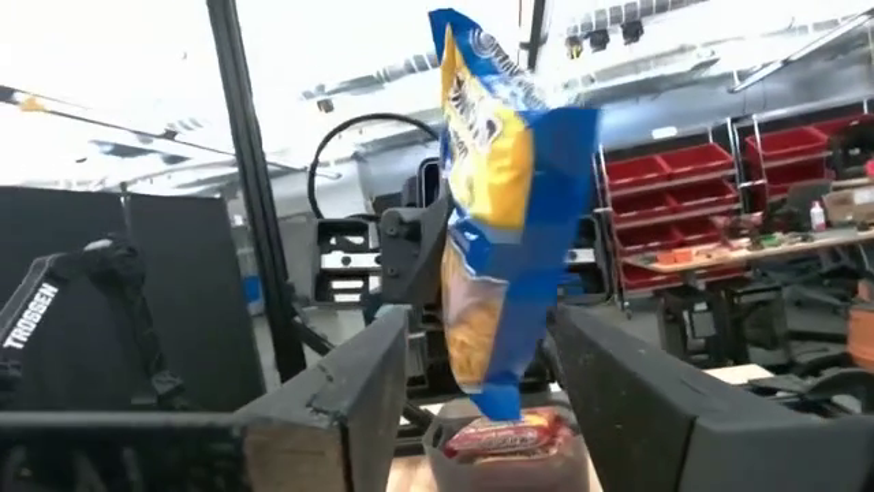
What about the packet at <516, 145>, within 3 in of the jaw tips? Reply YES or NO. YES
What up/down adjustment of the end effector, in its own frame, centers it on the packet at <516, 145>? up by 1.6 in
